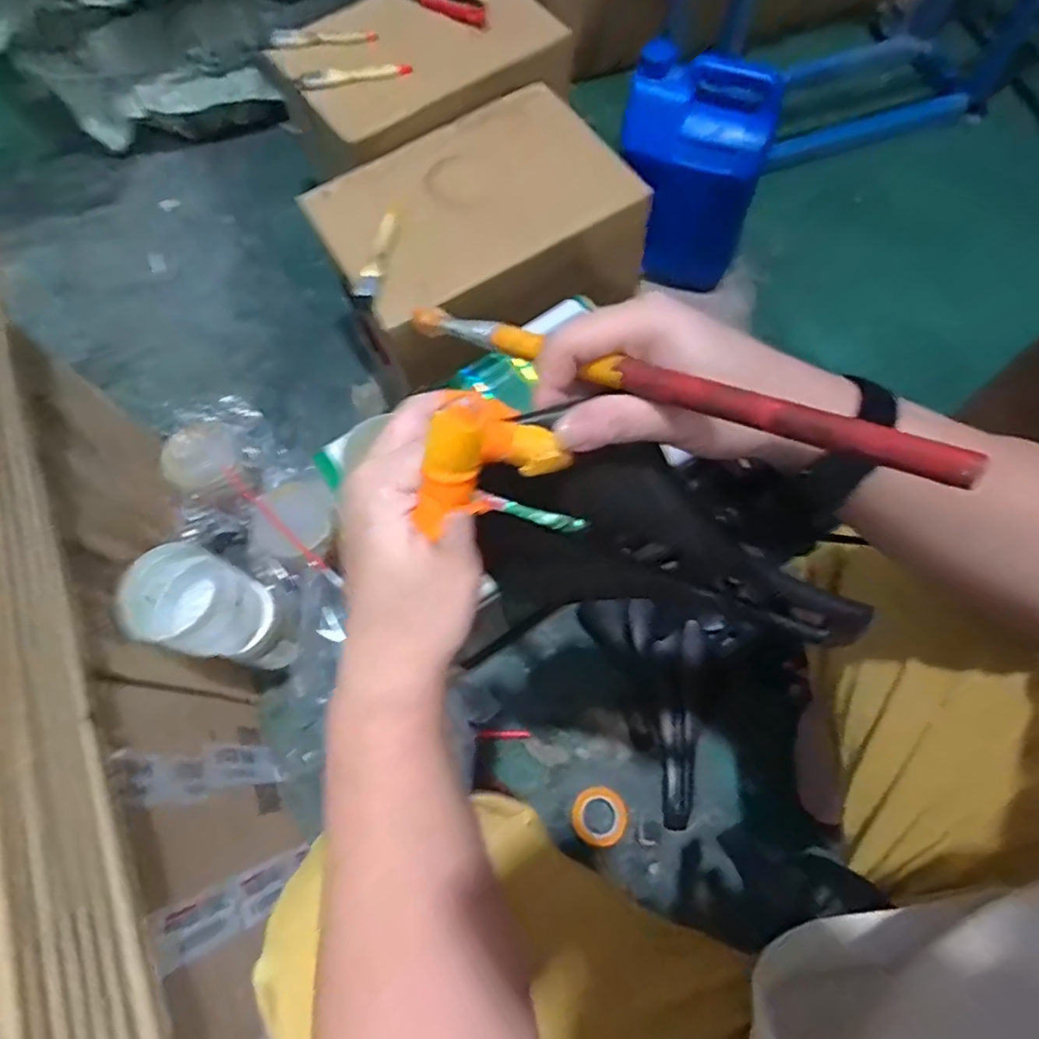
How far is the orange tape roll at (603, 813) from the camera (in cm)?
71.4
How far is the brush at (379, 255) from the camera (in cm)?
69.4
